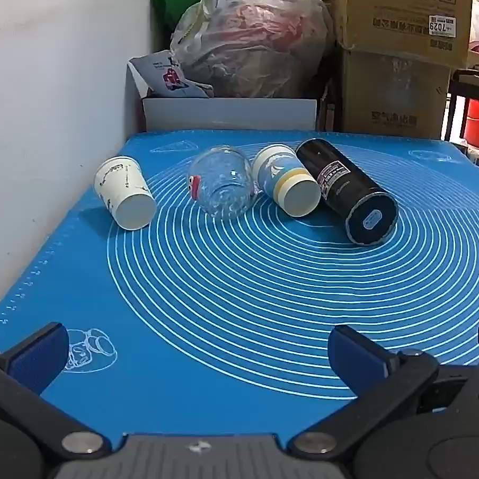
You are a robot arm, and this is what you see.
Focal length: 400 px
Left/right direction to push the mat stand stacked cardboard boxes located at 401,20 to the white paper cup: left.
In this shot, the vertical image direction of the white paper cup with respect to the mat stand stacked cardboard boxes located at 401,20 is down.
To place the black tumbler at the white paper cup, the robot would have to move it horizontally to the left in the image.
